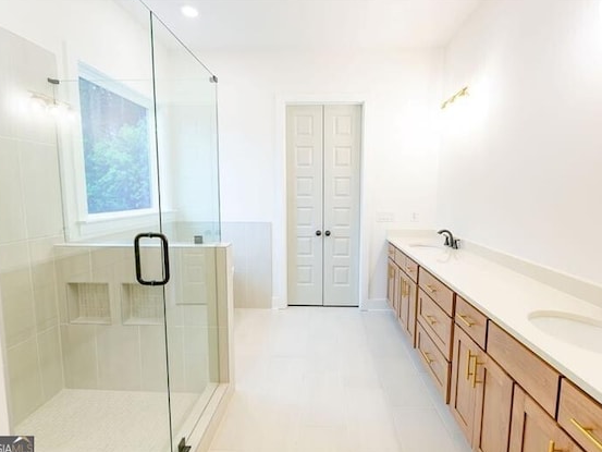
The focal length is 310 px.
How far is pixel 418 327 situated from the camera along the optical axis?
7.79 feet

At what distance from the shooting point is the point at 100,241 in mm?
2277

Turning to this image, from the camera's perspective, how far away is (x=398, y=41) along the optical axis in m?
3.14

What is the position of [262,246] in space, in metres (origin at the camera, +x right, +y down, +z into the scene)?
(-0.44, 0.24, 3.66)

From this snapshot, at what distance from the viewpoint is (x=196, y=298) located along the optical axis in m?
2.18

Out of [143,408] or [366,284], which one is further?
[366,284]

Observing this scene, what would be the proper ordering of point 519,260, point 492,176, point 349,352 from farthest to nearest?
1. point 349,352
2. point 492,176
3. point 519,260

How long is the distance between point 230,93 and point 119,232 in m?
1.99

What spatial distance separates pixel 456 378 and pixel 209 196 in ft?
6.92

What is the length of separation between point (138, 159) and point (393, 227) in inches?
101

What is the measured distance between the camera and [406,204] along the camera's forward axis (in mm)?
3465

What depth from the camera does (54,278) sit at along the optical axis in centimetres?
206

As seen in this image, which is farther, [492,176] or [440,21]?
[440,21]

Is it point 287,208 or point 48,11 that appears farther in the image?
point 287,208

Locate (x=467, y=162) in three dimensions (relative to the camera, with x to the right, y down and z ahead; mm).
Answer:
(1478, -558, 2704)

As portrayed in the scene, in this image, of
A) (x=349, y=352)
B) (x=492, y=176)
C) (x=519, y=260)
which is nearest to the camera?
(x=519, y=260)

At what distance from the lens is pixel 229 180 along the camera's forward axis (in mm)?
3628

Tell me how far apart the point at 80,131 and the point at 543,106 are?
2954mm

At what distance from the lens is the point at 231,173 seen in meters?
3.62

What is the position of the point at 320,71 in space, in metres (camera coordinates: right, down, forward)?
(0.22, -1.69, 3.42)

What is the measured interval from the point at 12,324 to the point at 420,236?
11.1 feet

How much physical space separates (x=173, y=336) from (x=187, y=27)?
280 cm

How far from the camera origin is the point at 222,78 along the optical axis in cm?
353
